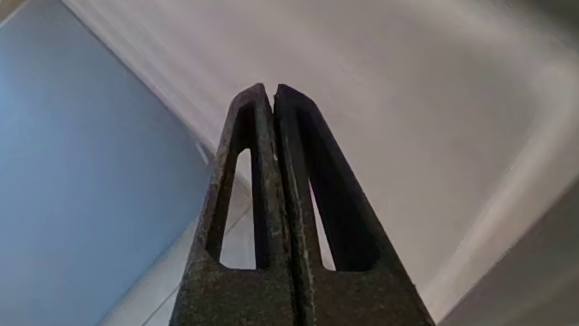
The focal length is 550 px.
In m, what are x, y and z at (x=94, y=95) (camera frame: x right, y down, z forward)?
(-0.284, -0.098, 0.776)

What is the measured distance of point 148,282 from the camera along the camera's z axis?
1279mm

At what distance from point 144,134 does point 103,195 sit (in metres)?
0.127

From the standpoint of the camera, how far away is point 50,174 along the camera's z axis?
31.43 inches

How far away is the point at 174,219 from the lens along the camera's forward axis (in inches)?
48.26

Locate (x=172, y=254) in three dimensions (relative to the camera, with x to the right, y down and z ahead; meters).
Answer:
(-0.277, 0.212, 1.297)

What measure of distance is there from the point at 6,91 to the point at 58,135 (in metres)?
0.130

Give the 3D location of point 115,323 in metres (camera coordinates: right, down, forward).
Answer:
(-0.394, 0.359, 1.249)

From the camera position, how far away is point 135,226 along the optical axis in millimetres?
1102

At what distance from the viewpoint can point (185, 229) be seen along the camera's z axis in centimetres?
129.6

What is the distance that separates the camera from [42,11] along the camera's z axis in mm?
619

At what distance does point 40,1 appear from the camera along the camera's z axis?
610 millimetres

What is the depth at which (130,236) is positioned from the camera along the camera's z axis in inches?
43.83

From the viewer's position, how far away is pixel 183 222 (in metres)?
1.265

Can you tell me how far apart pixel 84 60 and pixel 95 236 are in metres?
0.399
